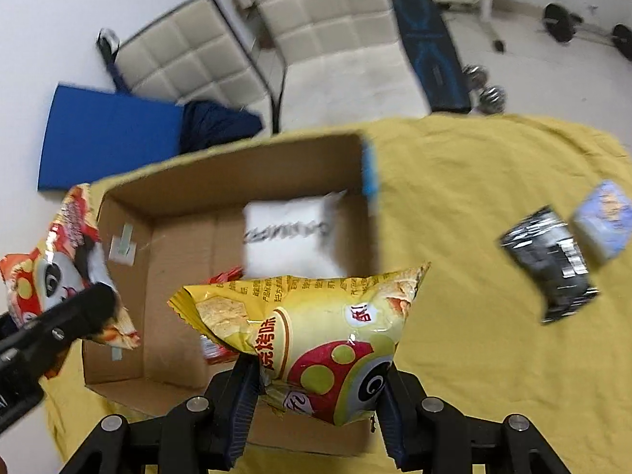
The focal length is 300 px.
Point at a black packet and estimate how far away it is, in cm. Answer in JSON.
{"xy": [540, 243], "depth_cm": 25.5}
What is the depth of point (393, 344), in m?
0.09
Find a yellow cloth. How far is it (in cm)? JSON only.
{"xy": [449, 205], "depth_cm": 30.2}
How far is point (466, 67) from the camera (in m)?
1.01
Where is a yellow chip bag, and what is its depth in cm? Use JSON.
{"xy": [322, 339], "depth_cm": 8.6}
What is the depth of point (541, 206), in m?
0.27
